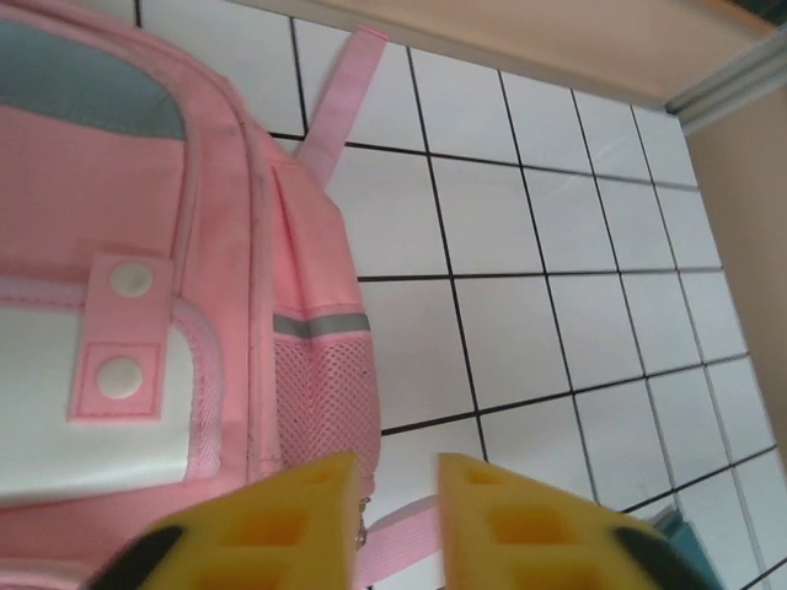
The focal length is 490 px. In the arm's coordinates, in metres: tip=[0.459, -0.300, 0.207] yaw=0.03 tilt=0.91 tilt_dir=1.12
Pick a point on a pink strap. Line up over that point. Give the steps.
Pink strap: pixel (338, 105)
Spot straight below the gripper: (260, 467)
Error right in the image ≈ 0.061 m
Error up in the image ≈ 0.245 m
Image right, in the arm's axes = (cos(yaw), sin(yaw)) = (cos(0.03), sin(0.03)) = (1.000, 0.030)
Image up, in the arm's axes = (-sin(yaw), cos(yaw)) = (-0.030, 1.000)
Move = error right × image right + error up × image up = 0.061 × (1.000, 0.030) + 0.245 × (-0.030, 1.000) = (0.054, 0.247) m
New position = tip + move = (0.459, -0.300) + (0.054, 0.247) = (0.513, -0.053) m
Distance to move = √(0.054² + 0.247²) = 0.253 m
Lined up before moving (within 0.02 m)? 0.253 ≥ 0.02, so no
